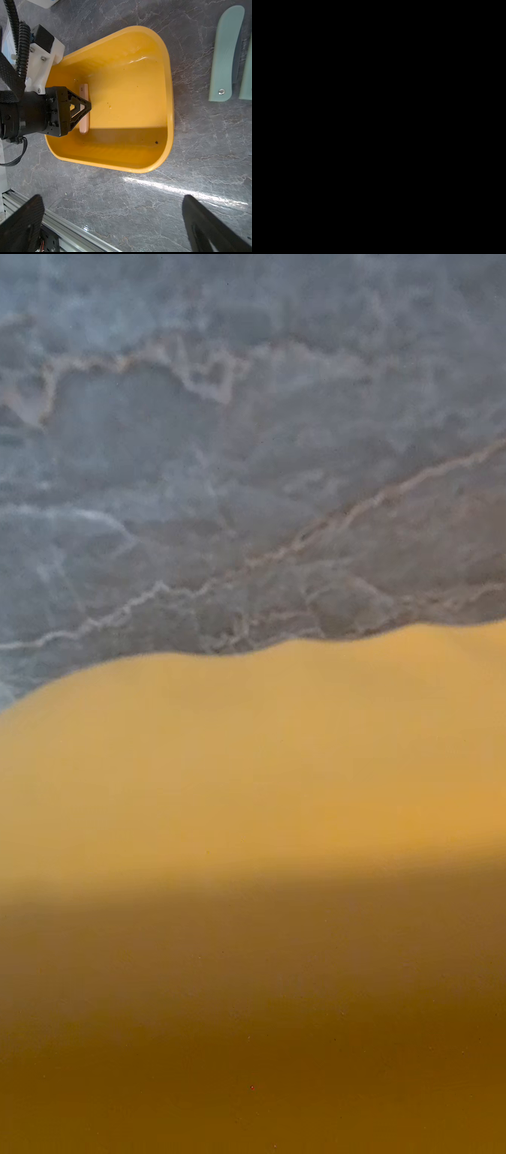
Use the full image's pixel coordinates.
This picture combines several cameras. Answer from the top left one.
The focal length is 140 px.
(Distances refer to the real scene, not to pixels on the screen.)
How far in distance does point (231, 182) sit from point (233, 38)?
159mm

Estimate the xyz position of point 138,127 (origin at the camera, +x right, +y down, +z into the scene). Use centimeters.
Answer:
(2.0, 0.2, 24.0)

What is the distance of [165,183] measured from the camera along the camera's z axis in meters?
0.233

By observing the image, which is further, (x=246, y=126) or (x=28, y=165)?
(x=28, y=165)

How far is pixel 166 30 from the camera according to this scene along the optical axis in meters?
0.206

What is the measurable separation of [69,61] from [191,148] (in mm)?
229

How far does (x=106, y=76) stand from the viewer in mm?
259

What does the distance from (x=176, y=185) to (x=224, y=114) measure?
0.113 metres

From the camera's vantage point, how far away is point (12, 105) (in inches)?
6.18

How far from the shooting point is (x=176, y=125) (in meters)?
0.217

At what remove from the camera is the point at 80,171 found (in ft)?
1.074

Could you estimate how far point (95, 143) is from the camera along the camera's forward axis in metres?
0.286

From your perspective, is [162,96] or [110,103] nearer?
[162,96]

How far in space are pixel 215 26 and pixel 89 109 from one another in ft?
0.717

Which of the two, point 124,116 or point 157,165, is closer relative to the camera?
point 157,165

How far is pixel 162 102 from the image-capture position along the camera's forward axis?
0.714 ft

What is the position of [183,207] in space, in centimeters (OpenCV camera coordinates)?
(4.1, 5.6, 11.1)
